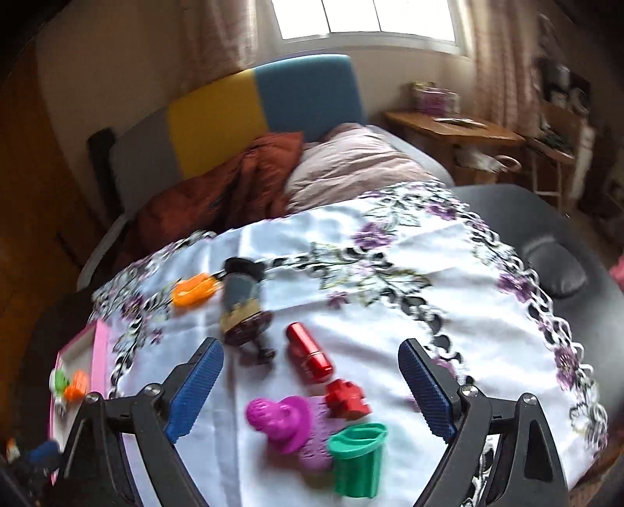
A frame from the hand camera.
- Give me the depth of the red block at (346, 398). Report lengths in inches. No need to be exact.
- around 7 inches
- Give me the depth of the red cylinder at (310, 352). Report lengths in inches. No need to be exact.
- around 9 inches
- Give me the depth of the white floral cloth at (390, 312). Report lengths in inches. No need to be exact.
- around 10 inches
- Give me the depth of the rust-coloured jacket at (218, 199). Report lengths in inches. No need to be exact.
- around 24 inches
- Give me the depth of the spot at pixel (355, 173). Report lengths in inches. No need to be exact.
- around 20 inches
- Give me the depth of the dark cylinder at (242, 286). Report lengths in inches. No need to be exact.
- around 11 inches
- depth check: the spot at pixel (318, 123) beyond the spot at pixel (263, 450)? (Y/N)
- Y
